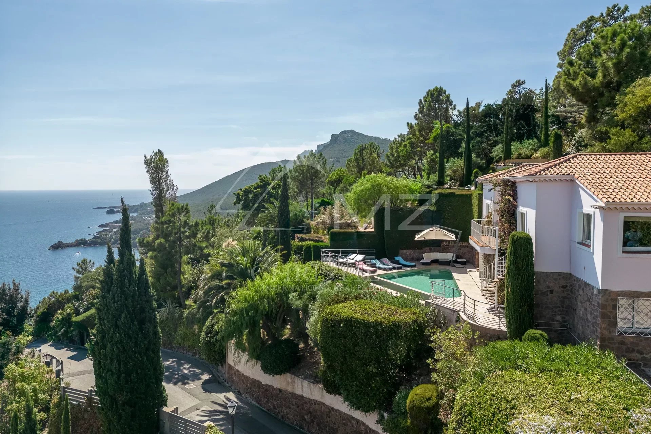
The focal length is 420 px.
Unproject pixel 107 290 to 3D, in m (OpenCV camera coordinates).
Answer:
(-8.87, 2.97, 16.95)

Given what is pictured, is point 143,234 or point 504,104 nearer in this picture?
point 143,234

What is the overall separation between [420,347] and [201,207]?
1891 inches

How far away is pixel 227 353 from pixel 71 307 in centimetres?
2026

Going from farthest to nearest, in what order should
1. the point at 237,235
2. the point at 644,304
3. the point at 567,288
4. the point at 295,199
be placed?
1. the point at 295,199
2. the point at 237,235
3. the point at 567,288
4. the point at 644,304

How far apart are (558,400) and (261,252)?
1538 cm

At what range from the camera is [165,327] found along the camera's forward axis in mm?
27266

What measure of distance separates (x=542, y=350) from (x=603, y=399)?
2197mm

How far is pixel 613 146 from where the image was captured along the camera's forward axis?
21891 mm

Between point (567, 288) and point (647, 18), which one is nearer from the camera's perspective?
point (567, 288)

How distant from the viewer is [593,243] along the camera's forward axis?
11.5 m

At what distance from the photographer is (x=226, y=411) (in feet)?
59.2

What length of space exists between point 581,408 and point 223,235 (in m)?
30.6

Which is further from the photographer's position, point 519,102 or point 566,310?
point 519,102

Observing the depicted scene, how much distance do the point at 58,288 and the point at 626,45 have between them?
77.9 m

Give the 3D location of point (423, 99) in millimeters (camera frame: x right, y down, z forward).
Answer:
(11703, -14056, 49906)

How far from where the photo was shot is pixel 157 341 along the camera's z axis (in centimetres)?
1752

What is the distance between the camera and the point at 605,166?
1296 cm

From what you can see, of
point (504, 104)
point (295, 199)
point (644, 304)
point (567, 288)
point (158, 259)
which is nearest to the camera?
point (644, 304)

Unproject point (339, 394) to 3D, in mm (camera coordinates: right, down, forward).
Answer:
(480, 6042, 14227)

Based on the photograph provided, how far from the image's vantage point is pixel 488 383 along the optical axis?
9.35 metres

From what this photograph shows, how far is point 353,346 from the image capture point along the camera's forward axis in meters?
13.0

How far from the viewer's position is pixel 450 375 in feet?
36.0
